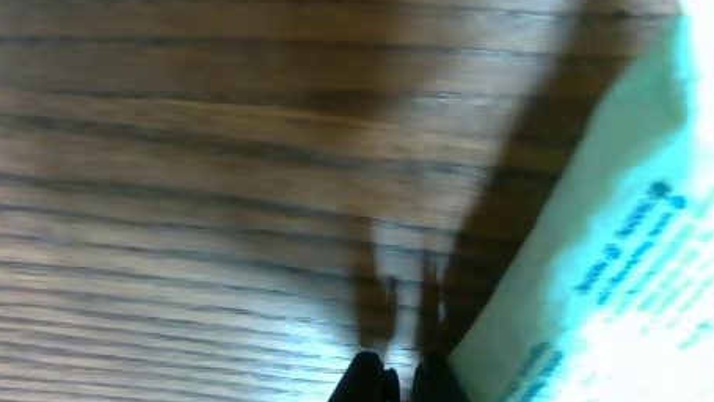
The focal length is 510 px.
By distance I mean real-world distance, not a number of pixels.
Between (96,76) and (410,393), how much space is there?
0.257 feet

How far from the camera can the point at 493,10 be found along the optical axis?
0.07m

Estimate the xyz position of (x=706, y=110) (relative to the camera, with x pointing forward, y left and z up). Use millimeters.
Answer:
(64, -46, 12)

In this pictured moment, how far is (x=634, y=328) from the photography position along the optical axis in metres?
0.08

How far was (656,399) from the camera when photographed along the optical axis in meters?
0.09

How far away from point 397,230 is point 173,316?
44mm

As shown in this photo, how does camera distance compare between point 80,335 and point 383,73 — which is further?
point 80,335

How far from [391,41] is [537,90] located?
0.02 metres

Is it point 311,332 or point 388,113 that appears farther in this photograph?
point 311,332

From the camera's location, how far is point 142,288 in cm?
9.1

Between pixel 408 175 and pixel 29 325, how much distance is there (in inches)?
2.95

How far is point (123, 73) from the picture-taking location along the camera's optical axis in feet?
0.23

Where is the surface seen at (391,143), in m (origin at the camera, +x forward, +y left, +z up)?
(0.076, -0.005, 0.009)

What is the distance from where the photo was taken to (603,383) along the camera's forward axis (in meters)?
0.08

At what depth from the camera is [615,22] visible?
6.6 centimetres

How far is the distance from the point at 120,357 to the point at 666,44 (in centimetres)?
10.6

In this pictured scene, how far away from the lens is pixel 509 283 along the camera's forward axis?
8.6 centimetres

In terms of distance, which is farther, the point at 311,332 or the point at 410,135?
the point at 311,332

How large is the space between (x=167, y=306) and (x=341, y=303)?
3.1 cm

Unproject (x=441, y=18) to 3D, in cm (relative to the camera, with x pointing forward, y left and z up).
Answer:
(6.7, -1.1, 2.4)

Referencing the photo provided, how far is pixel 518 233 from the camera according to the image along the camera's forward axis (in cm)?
8.4
